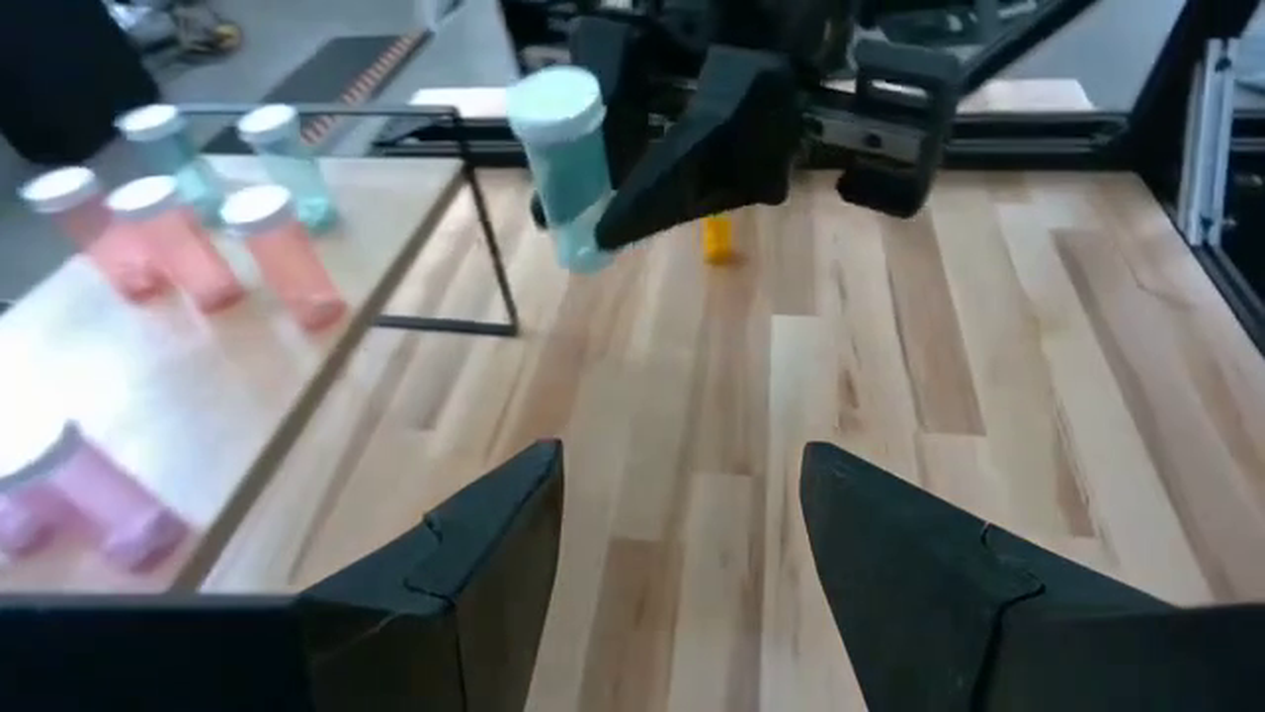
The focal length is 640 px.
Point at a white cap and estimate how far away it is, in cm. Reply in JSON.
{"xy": [556, 109], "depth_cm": 16.0}
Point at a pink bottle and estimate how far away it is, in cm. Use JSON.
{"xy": [257, 214], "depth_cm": 25.3}
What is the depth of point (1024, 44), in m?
0.492
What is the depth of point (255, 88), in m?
2.936
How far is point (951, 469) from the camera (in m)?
0.377
